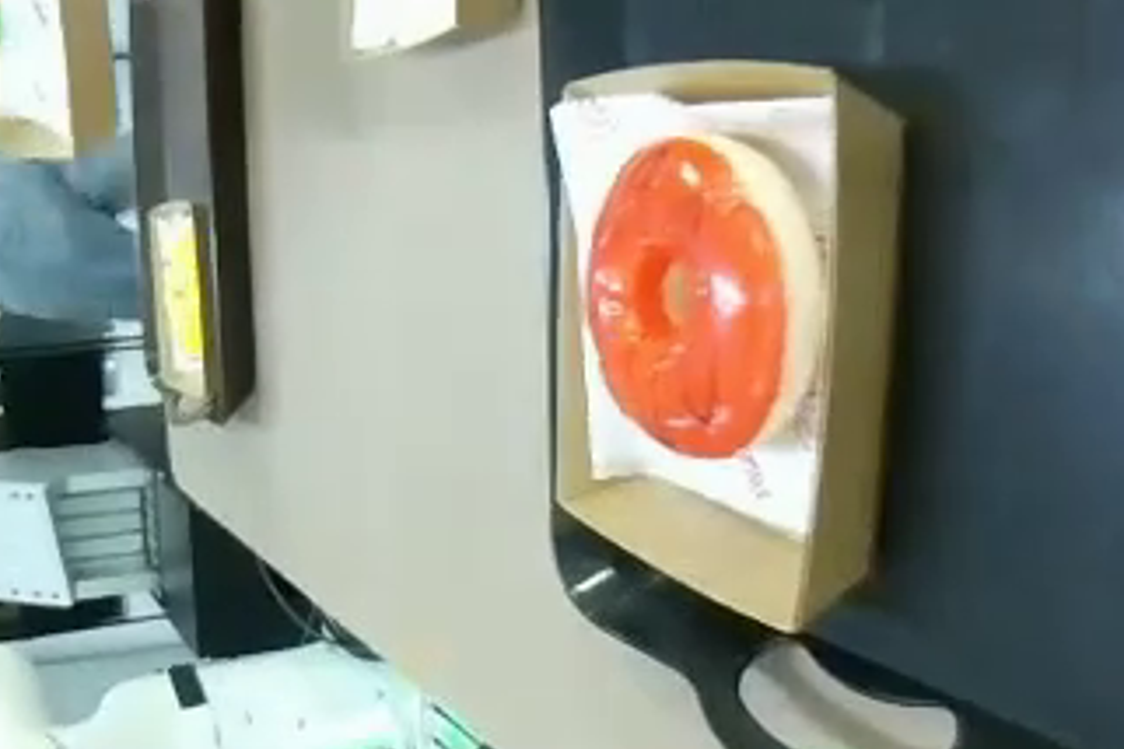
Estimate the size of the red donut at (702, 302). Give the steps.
Actual size ~ 8.9 cm
Edges: (705, 138), (705, 456)
Apparent size = 456 - 138 = 318 px
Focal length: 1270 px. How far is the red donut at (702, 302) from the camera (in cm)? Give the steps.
Depth = focal length * actual size / apparent size = 1270 * 8.9 / 318 = 35.5 cm
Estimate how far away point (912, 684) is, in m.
0.325
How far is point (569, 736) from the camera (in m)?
0.522
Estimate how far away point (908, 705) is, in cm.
32.3
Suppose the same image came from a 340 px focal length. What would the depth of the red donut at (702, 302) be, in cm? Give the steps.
Depth = focal length * actual size / apparent size = 340 * 8.9 / 318 = 9.5 cm
